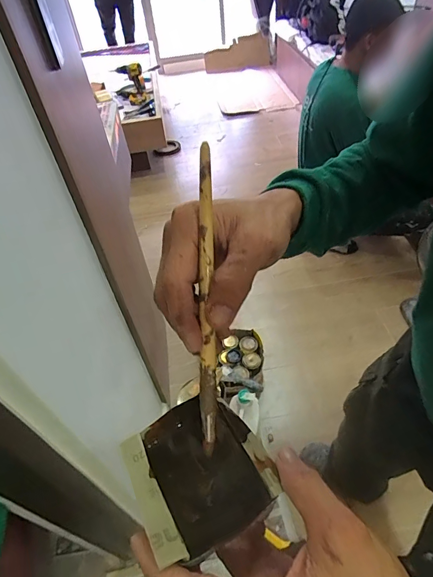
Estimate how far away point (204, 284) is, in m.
0.228
